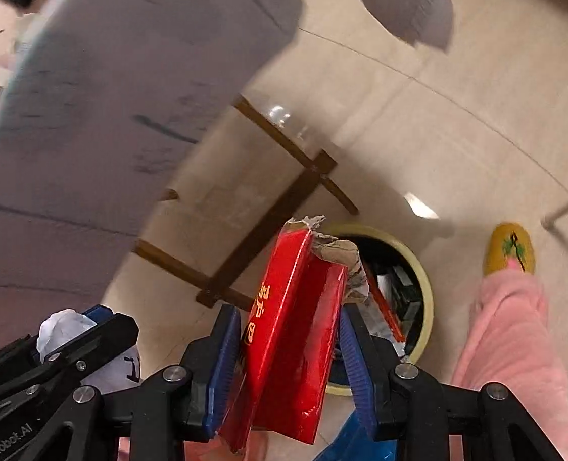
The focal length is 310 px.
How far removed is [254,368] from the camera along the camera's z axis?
97mm

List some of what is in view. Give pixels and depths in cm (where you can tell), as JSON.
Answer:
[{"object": "bin", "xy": [416, 291]}, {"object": "white bag", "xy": [65, 331], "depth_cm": 11.7}, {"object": "cloth", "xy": [113, 119], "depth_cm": 19.0}, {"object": "pink leg", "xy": [512, 347], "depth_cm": 28.4}, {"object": "red carton", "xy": [295, 342], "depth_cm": 11.1}]

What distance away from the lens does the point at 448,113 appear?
2.156 feet

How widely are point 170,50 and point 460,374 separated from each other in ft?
1.521

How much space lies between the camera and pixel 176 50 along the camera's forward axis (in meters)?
0.182

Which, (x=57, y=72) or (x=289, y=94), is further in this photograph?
(x=289, y=94)

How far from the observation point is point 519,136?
0.555 m

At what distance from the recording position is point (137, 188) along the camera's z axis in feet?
0.798

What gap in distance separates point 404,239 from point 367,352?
24.53 inches

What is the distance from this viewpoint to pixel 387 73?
0.764 m

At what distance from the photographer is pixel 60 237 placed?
221 mm

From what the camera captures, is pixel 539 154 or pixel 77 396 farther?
pixel 539 154

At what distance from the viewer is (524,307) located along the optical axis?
36.1 cm

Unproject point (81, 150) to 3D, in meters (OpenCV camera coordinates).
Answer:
(-0.148, -0.060, 0.188)

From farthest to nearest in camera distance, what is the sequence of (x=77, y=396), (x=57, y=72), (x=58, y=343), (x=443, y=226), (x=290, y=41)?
(x=443, y=226) → (x=290, y=41) → (x=57, y=72) → (x=58, y=343) → (x=77, y=396)

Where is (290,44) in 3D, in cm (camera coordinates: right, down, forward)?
(0.5, -15.8, 23.1)

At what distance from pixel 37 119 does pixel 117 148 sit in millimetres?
71

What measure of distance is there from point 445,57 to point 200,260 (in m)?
0.972
